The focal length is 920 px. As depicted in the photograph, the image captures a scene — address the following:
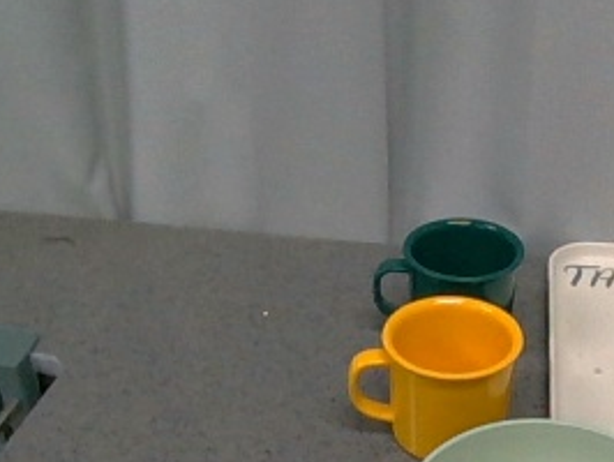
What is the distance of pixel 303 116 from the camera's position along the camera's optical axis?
71.3cm

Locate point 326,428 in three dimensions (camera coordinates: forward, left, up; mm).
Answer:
(545, -12, -117)

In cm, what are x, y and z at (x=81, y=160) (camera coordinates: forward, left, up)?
(79.0, 17.5, 5.4)

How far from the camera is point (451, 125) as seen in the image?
0.693 m

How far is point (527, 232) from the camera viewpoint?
713mm

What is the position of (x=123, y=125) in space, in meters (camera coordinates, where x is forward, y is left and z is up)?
(0.772, 0.139, 0.080)

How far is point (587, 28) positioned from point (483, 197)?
15.4cm

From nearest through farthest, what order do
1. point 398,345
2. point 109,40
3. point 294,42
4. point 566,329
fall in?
point 398,345 → point 566,329 → point 294,42 → point 109,40

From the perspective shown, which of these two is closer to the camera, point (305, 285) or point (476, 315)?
point (476, 315)

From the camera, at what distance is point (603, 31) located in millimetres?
620

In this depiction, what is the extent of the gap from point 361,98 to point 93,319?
0.809 feet

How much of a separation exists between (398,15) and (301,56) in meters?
0.076

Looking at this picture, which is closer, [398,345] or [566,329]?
[398,345]

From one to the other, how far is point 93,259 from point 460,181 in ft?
0.948

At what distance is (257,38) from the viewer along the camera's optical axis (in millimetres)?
693

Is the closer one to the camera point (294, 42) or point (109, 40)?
point (294, 42)

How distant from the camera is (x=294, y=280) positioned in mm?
709

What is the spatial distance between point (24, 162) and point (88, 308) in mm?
167

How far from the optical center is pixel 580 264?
0.690 meters

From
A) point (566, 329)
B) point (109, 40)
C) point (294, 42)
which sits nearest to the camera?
point (566, 329)

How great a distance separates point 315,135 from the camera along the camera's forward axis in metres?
0.718

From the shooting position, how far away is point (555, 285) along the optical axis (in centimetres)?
66.1

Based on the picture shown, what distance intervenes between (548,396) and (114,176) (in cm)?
41.6
